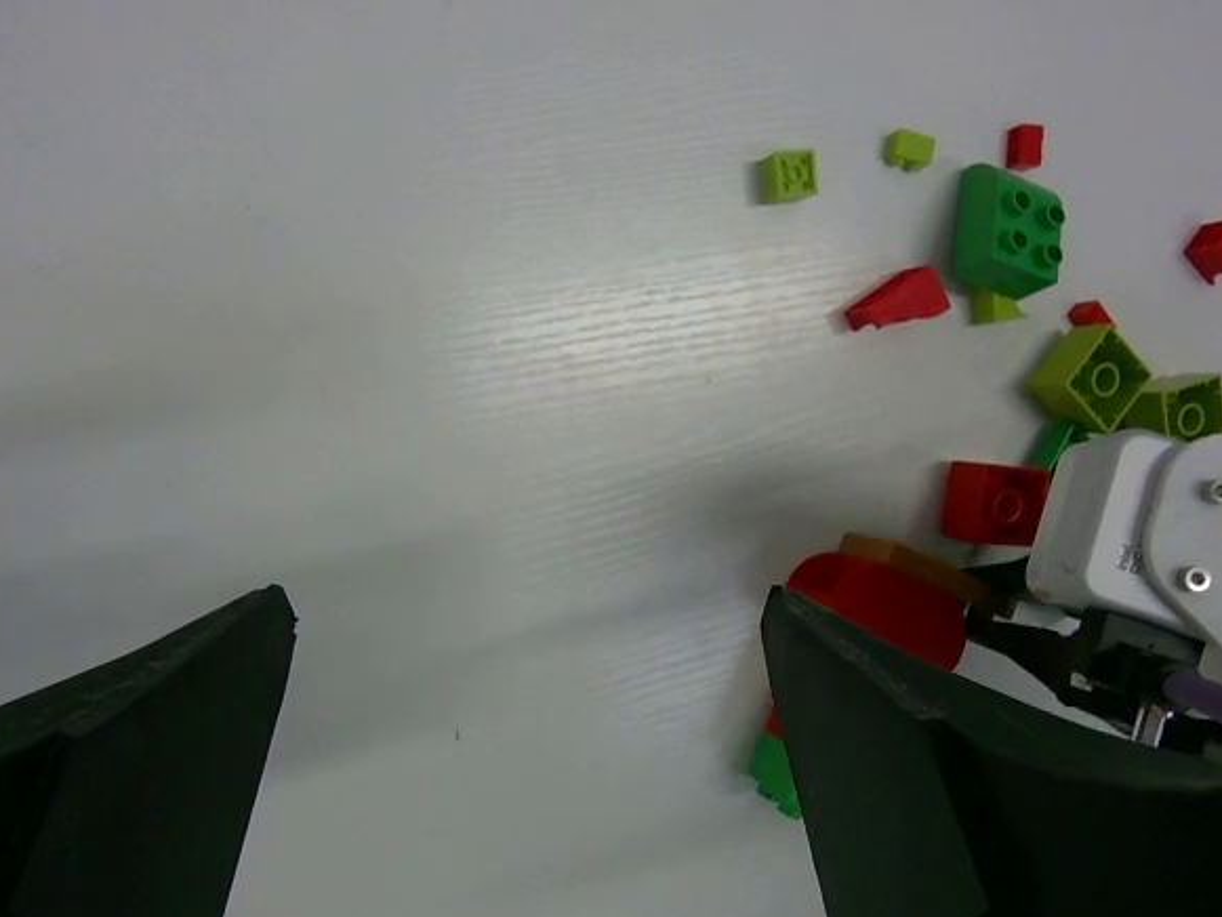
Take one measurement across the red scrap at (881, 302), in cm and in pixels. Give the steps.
Actual size ≈ 3.7 cm
Edges: (847, 311), (943, 287)
Apparent size = √((943 − 847)² + (311 − 287)²) = 99 px
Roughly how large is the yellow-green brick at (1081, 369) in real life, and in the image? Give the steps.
Actual size ≈ 3.8 cm
Edges: (1052, 347), (1130, 405)
Apparent size = √((1130 − 1052)² + (405 − 347)²) = 97 px
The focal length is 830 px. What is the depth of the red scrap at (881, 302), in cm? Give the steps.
Depth = focal length × actual size / apparent size = 830 × 3.7 / 99 = 31.0 cm
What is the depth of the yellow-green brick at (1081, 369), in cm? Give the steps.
Depth = focal length × actual size / apparent size = 830 × 3.8 / 97 = 32.5 cm
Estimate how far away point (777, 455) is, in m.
0.32
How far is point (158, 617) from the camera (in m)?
0.27
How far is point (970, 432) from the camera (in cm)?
34.0
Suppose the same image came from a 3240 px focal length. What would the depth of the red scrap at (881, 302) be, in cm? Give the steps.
Depth = focal length × actual size / apparent size = 3240 × 3.7 / 99 = 121.1 cm
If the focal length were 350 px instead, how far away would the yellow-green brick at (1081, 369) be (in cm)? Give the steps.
Depth = focal length × actual size / apparent size = 350 × 3.8 / 97 = 13.7 cm
